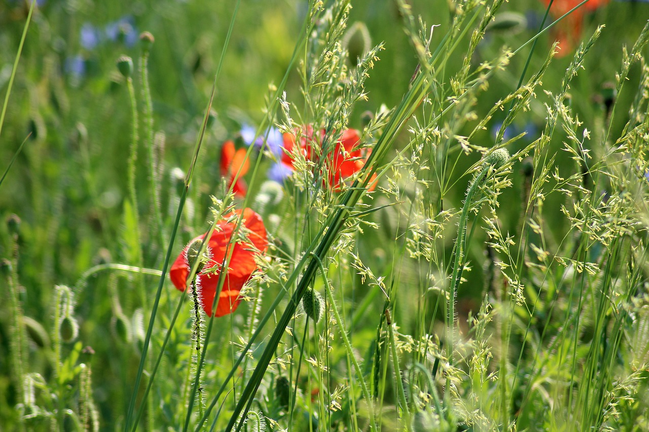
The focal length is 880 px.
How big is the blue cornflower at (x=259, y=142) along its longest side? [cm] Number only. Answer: 3.5
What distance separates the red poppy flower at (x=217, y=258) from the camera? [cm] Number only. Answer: 45.2
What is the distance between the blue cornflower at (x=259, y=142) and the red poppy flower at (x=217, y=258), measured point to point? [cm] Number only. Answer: 26.8
